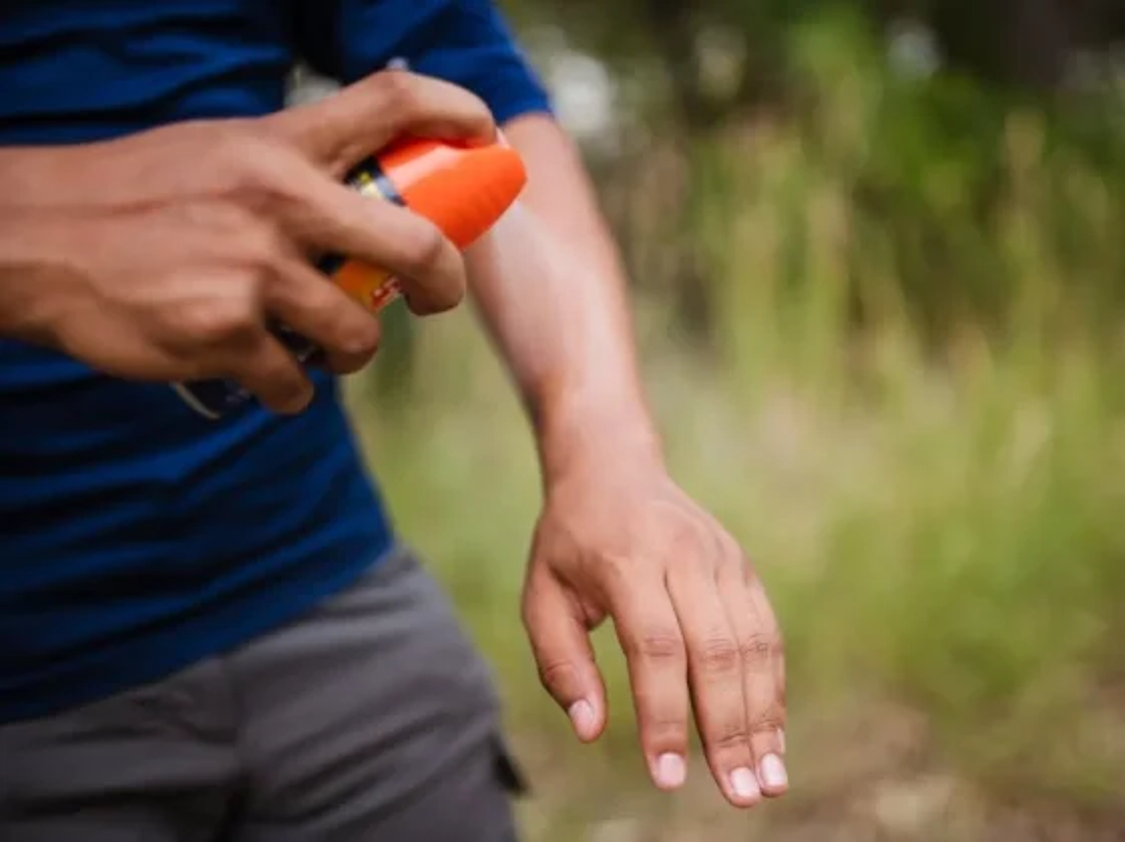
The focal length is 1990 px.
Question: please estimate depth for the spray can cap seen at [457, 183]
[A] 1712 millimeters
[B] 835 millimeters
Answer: B

